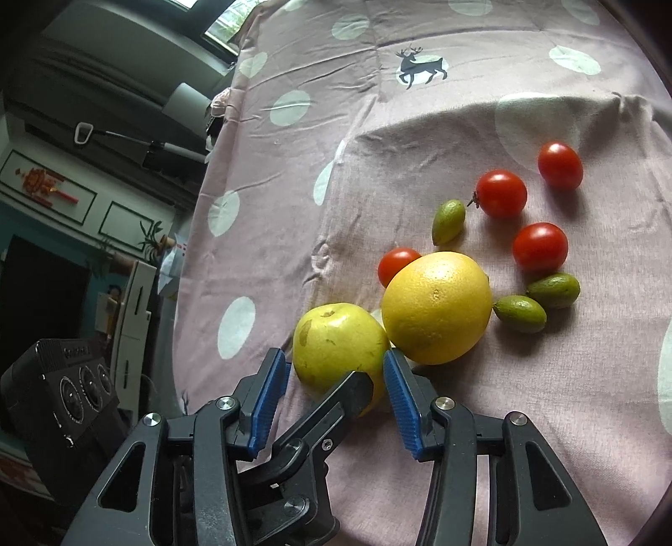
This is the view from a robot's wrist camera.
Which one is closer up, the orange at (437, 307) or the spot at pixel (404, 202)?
the orange at (437, 307)
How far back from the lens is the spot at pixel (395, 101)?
21.9 centimetres
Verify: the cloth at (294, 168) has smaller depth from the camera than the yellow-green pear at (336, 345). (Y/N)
N
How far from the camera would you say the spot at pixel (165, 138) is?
93.3 centimetres
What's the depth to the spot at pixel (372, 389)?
11.3 centimetres
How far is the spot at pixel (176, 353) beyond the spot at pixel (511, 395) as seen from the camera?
24.2 centimetres
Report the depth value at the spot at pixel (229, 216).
33.2 centimetres
